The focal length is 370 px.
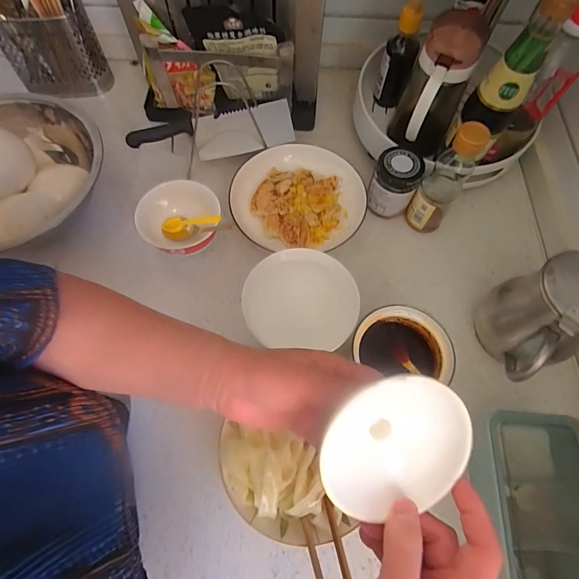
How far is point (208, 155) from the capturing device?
1.936 ft

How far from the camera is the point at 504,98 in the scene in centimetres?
43.5

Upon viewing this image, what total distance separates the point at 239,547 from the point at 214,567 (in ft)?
0.106

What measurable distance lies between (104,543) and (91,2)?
2.574 feet

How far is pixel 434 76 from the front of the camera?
46.5 cm

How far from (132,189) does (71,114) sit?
134 millimetres

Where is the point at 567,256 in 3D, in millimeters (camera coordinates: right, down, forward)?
(296, -35, 390)

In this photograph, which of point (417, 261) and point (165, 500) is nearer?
point (165, 500)

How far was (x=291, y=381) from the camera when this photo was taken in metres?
0.253

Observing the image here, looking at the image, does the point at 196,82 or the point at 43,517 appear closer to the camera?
the point at 43,517

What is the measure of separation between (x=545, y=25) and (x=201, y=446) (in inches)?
23.27

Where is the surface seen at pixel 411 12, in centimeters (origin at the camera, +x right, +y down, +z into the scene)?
(17.1, -38.9, 51.4)

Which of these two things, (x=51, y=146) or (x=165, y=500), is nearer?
(x=165, y=500)

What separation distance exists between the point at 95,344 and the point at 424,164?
1.555 feet

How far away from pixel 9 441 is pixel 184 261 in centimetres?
35.5

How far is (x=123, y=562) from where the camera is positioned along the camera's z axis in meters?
0.286

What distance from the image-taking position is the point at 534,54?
1.290ft

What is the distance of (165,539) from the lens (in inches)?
15.87

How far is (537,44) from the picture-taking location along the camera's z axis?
0.384m

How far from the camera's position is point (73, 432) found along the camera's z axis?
0.868 ft

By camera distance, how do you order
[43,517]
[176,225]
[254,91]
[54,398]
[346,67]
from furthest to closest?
[346,67], [254,91], [176,225], [54,398], [43,517]

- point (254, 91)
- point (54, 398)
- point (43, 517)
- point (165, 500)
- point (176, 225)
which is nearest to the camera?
point (43, 517)

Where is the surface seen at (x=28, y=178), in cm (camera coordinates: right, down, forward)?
(-36.3, -15.5, 51.0)
